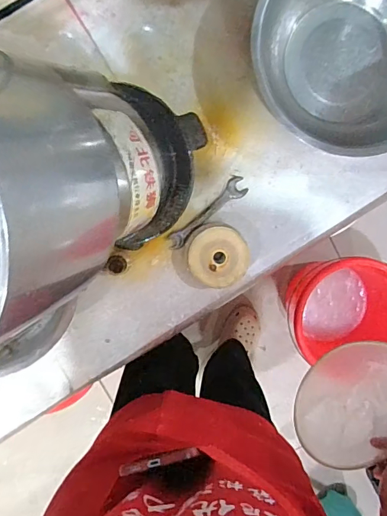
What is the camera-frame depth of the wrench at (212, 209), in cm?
70.6
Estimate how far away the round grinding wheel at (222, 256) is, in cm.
70.5
